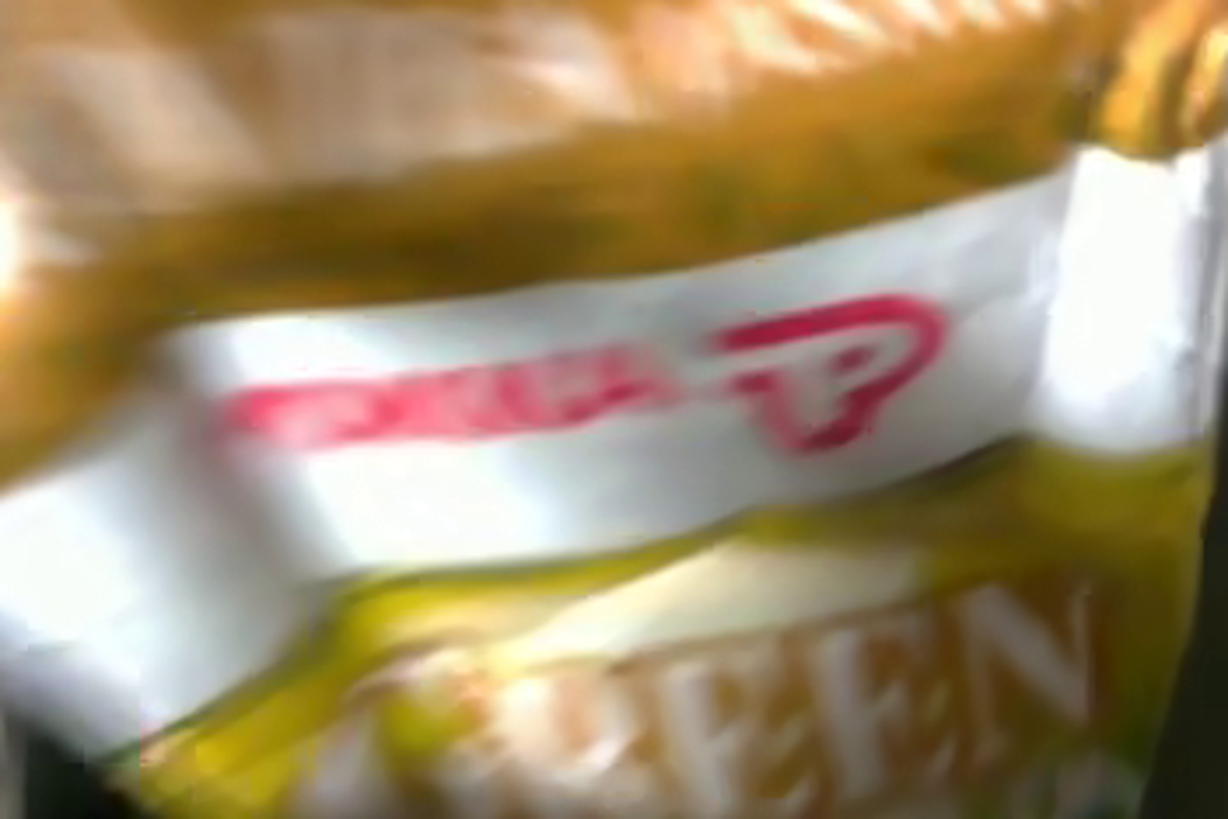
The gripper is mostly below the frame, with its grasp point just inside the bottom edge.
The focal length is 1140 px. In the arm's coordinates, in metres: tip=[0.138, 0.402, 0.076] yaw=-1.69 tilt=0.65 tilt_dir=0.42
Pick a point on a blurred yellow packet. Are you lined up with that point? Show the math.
Blurred yellow packet: at (586, 386)
Going straight down, the gripper lands at: (747, 790)
Gap right in the picture ≈ 0.015 m, after correcting for the viewing angle (in raw pixels, the point is left of the landing spot)
Gap up in the picture ≈ 0.029 m
Picture right, in the arm's axes = (cos(yaw), sin(yaw)) = (cos(-1.69), sin(-1.69)) = (-0.119, -0.993)
Picture up, in the arm's axes = (-sin(yaw), cos(yaw)) = (0.993, -0.119)
Move = gap right × picture right + gap up × picture up = 0.015 × (-0.119, -0.993) + 0.029 × (0.993, -0.119) = (0.027, -0.018) m
Target = tip + move = (0.138, 0.402) + (0.027, -0.018) = (0.165, 0.384) m
Distance to move = √(0.027² + (-0.018)²) = 0.032 m
Lined up (within 0.02 m)? 0.032 ≥ 0.02, so no
